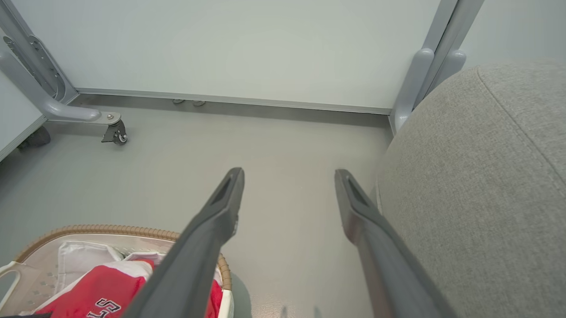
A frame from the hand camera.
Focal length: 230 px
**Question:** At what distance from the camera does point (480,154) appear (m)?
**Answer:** 0.191 meters

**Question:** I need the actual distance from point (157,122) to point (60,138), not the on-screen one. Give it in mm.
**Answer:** 281 millimeters

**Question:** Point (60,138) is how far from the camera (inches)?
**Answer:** 25.1 inches

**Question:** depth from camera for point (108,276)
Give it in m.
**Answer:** 0.259 meters

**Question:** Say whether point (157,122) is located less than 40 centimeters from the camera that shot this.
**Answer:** no

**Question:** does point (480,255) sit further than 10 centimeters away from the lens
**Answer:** yes

